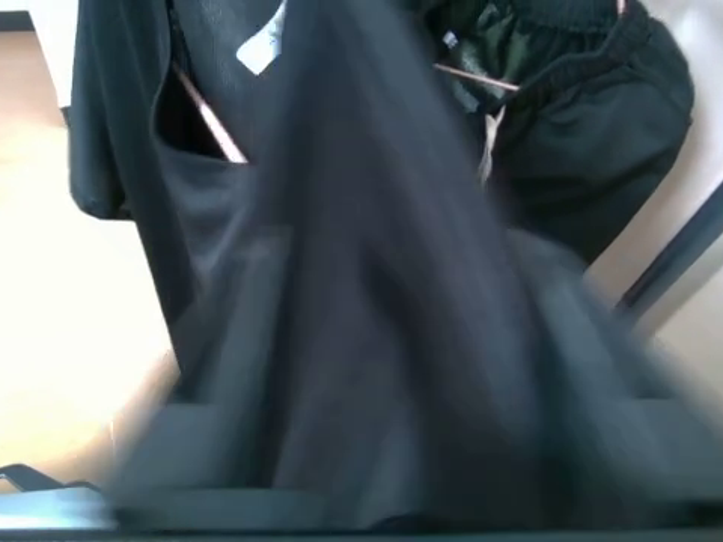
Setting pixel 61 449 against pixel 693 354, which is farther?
pixel 61 449

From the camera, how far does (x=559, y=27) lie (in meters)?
0.46

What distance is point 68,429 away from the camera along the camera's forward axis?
3.496ft

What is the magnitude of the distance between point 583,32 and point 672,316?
0.37 metres

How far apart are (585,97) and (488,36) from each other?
0.11m

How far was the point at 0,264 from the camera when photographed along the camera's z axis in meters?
1.30

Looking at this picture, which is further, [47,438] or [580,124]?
[47,438]

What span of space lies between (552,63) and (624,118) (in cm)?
8.6

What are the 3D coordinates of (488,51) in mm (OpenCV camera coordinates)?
(127, -219, 479)

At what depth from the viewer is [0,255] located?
1312 millimetres

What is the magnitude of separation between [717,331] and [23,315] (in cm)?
143.5

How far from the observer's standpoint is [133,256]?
137.8 cm

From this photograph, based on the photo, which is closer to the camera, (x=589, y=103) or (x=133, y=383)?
(x=589, y=103)

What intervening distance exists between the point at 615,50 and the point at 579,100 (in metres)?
0.05

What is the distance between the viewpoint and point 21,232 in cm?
136.5

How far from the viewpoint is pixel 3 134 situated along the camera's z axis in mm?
1574

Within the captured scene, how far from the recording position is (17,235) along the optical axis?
1356 millimetres

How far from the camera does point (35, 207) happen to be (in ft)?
4.68

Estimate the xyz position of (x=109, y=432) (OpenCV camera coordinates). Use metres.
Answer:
(-0.561, 0.360, 1.068)

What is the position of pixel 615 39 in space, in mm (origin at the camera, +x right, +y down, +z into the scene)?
(216, -196, 405)

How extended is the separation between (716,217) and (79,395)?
124.9cm
